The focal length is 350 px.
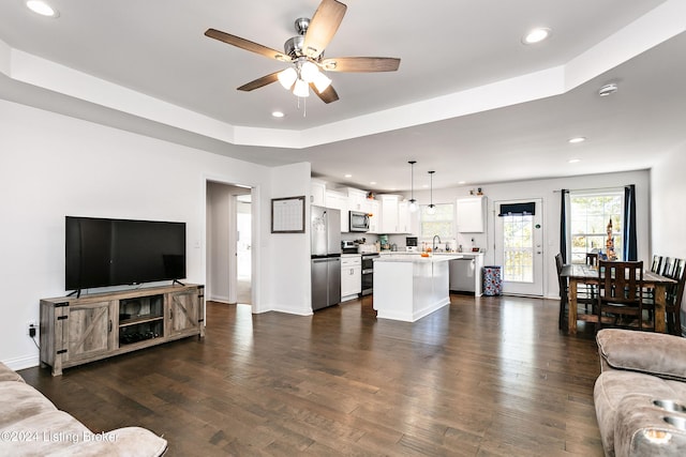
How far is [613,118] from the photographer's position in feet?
12.1

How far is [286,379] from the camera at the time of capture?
9.91 feet

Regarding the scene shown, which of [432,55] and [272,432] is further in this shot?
[432,55]

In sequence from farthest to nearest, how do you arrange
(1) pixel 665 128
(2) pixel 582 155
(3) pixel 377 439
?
(2) pixel 582 155
(1) pixel 665 128
(3) pixel 377 439

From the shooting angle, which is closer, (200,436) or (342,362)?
(200,436)

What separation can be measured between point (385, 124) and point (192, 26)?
2210 mm

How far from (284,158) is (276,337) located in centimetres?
268

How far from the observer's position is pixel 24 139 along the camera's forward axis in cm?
331

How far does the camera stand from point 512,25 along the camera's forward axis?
244 centimetres

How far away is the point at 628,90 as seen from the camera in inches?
118

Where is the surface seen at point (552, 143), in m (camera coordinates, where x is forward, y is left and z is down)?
(4.64, -2.79, -1.13)

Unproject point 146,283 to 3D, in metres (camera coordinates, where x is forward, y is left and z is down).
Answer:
(4.06, 2.29, 0.64)

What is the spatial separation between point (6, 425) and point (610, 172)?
8419mm

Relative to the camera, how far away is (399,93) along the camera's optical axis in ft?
11.7

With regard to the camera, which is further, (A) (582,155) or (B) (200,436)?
(A) (582,155)

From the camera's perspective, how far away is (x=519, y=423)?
230 cm

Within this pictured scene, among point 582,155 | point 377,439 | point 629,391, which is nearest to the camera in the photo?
point 629,391

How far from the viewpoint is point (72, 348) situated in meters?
3.19

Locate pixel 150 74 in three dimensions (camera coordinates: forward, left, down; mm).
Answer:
(3168, 1748, -1402)

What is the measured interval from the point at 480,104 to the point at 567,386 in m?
2.62

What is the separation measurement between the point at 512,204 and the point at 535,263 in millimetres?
1320

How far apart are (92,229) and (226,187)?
3.11m

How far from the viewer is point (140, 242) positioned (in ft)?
12.9
